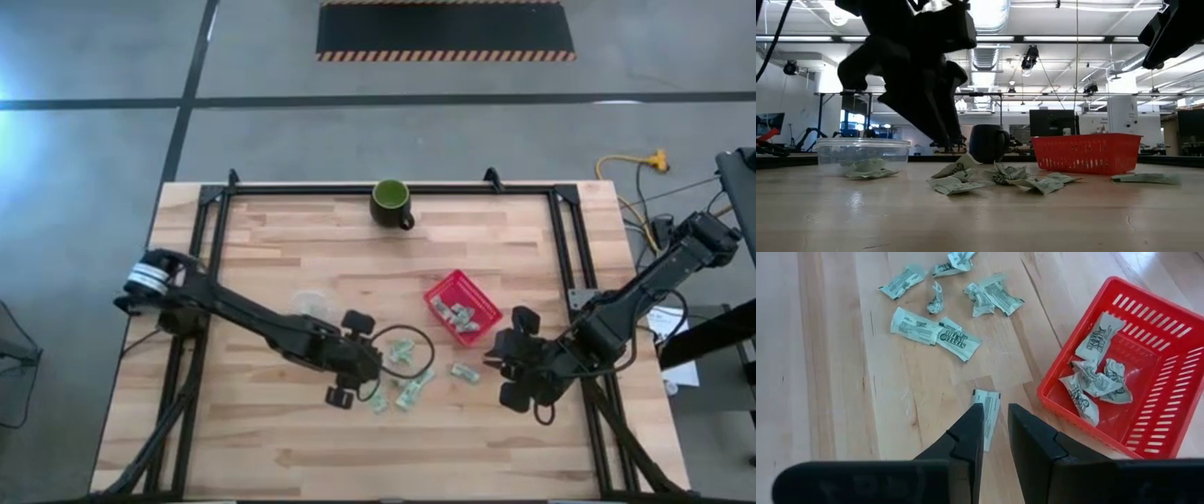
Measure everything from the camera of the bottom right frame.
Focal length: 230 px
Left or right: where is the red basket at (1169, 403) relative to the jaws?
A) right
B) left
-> A) right
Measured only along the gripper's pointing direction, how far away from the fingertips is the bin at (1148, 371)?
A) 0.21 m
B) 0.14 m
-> B) 0.14 m
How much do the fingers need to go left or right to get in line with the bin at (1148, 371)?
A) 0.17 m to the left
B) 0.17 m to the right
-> B) 0.17 m to the right
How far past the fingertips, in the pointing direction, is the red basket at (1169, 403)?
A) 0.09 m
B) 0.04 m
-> A) 0.09 m
